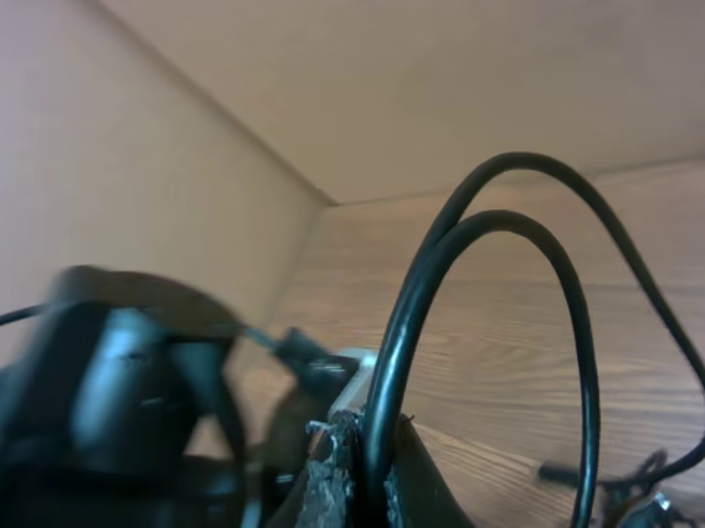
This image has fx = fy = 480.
> Tell me the distance between point 312,258 and point 444,62.
(1) 30.7 cm (2) 54.8 cm (3) 17.2 cm (4) 9.6 cm
(2) 54.8 cm
> Tell me the distance between point 65,157 and point 58,68.
(1) 27.0 cm (2) 14.3 cm (3) 4.0 cm (4) 7.6 cm
(2) 14.3 cm
> Tell me the distance between point 184,314 and point 364,69.
(1) 33.3 cm (2) 52.6 cm
(2) 52.6 cm
> What's the camera depth reading for point 184,314?
(1) 18.7 cm (2) 37.2 cm (3) 74.2 cm (4) 9.4 cm
(1) 18.7 cm
> depth from camera for point 591,56
(1) 46.3 cm (2) 79.9 cm
(1) 46.3 cm
